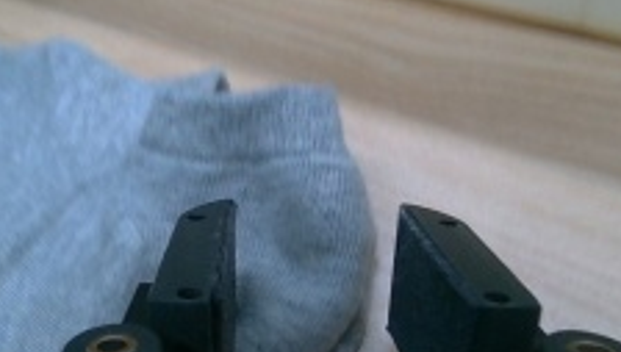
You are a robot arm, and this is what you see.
Is point (x=569, y=223) nearer the camera than point (x=62, y=342) is? True or false?

false

What's the depth to the sock at (x=26, y=192)? Report lengths in centimeters.

13.2

Looking at this photo, would you say point (x=422, y=109) is nearer to the camera than point (x=289, y=20)? True or false?

true

